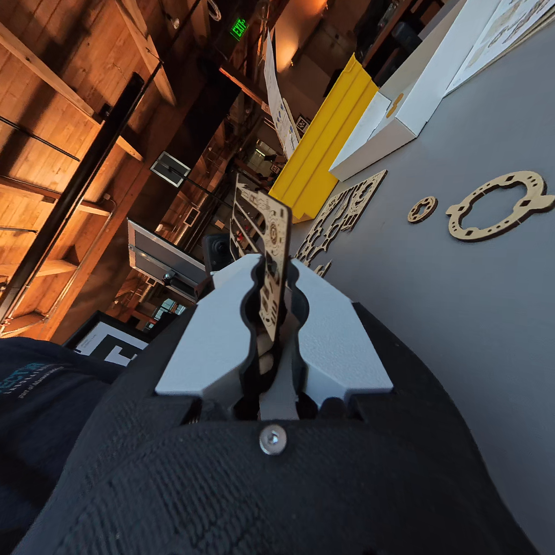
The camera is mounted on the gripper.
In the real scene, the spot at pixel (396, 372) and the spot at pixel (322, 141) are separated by 46.1 centimetres, point to point.
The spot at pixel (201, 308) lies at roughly 9.2 centimetres from the camera.
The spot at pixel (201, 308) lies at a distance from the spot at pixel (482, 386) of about 11.1 centimetres.
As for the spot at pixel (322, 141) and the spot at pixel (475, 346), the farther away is the spot at pixel (322, 141).
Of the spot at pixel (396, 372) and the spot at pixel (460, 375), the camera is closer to the spot at pixel (396, 372).
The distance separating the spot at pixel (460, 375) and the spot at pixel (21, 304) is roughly 611.2 centimetres.
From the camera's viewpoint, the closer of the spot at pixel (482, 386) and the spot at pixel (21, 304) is the spot at pixel (482, 386).
